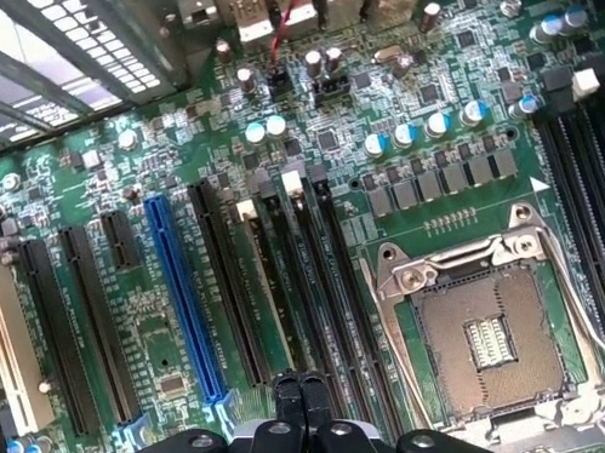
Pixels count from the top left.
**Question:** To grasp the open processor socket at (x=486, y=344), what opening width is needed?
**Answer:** About 7.6 centimetres

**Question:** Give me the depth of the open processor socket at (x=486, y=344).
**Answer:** About 19.8 centimetres

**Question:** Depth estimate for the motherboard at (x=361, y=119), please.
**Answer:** About 20.3 centimetres

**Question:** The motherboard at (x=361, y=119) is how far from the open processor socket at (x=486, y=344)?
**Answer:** About 10.8 centimetres

